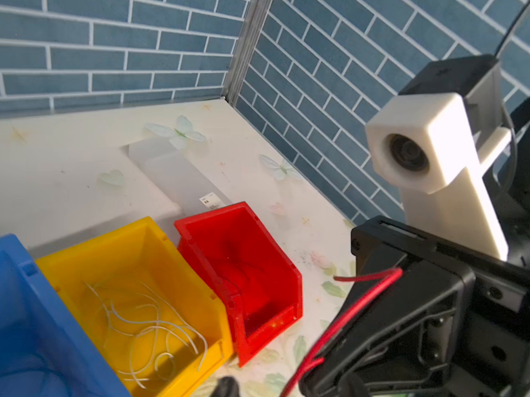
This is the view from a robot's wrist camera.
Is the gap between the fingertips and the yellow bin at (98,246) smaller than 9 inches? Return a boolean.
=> false
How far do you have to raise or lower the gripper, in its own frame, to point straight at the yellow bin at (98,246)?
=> 2.8 inches down
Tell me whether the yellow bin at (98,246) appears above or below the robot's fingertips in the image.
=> above
